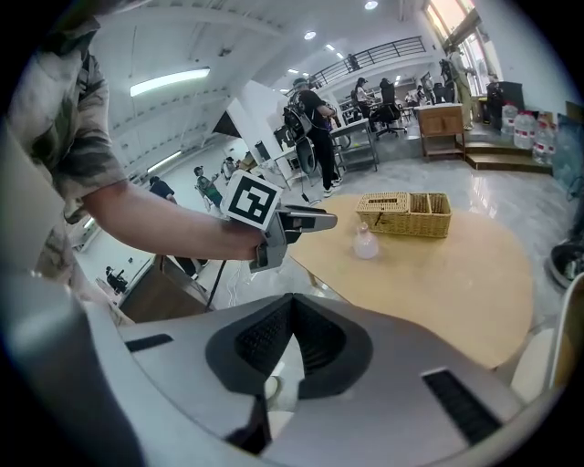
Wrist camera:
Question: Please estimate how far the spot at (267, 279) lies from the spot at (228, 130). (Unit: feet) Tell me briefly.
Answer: About 19.1 feet apart.

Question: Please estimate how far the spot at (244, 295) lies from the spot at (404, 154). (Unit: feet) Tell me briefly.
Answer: About 10.7 feet apart.

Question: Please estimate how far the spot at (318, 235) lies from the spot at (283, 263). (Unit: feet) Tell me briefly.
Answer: About 2.8 feet apart.

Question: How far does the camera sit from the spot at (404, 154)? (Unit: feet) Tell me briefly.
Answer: It's roughly 6.2 feet from the lens.

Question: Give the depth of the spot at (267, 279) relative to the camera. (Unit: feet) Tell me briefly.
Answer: About 4.4 feet.

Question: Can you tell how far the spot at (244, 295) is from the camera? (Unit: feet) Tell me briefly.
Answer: About 4.3 feet.

